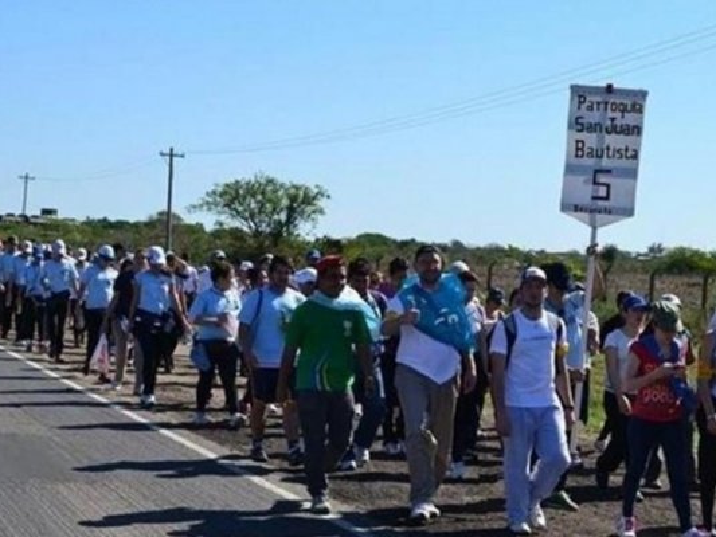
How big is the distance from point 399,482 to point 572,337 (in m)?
2.02

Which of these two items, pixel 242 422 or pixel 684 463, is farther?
pixel 242 422

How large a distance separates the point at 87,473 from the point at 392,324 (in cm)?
326

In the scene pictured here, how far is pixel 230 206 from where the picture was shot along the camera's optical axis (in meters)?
66.7

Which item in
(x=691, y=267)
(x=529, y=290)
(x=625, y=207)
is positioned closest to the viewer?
(x=529, y=290)

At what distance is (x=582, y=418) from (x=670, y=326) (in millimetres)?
5623

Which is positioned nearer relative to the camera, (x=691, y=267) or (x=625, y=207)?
(x=625, y=207)

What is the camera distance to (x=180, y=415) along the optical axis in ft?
58.0

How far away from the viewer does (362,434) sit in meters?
14.1

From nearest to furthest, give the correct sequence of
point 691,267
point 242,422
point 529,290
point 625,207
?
1. point 529,290
2. point 625,207
3. point 242,422
4. point 691,267

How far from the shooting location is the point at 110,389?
20.1 metres

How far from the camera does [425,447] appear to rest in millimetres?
11176

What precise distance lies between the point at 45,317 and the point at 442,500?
577 inches

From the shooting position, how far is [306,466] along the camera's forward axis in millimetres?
11370

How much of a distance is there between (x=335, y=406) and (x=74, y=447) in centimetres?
383

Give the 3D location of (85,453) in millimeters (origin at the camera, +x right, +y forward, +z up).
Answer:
(-2445, 14003, -1656)

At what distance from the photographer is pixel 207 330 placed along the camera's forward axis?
16543 millimetres

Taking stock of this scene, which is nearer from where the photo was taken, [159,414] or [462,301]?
[462,301]

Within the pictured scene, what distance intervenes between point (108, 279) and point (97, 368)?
5.05 feet

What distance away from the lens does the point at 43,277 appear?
971 inches

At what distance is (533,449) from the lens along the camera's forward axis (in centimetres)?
1103

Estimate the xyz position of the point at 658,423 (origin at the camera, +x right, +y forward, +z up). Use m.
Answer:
(2.08, 10.77, -1.07)

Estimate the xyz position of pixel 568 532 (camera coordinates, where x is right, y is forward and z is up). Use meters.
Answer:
(1.49, 11.03, -1.87)
